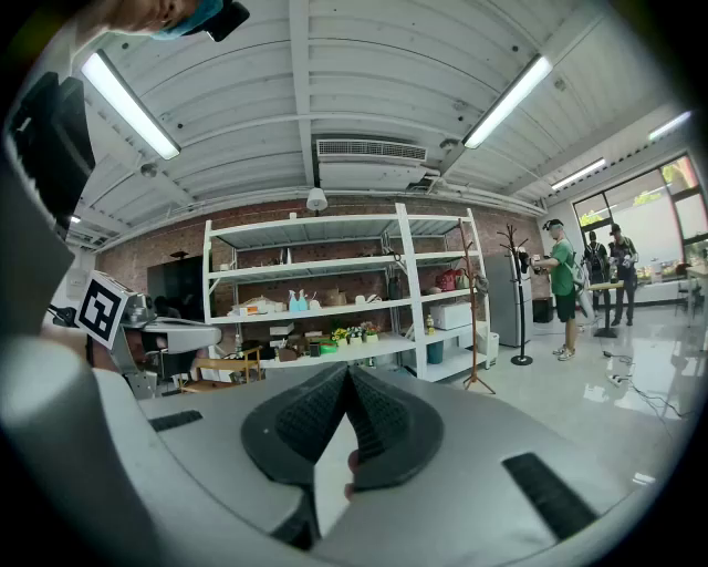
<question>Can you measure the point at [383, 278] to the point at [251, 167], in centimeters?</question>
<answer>Approximately 229.1cm.</answer>
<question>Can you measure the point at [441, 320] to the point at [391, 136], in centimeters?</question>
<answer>Approximately 222.4cm.</answer>
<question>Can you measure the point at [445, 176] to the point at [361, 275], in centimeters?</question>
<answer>Approximately 192.5cm.</answer>
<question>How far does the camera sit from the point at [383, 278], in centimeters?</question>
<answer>Roughly 218.7cm.</answer>
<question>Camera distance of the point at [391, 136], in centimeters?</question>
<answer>It's 159.3cm away.</answer>
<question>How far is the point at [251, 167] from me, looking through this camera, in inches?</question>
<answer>Roughly 68.6in.</answer>
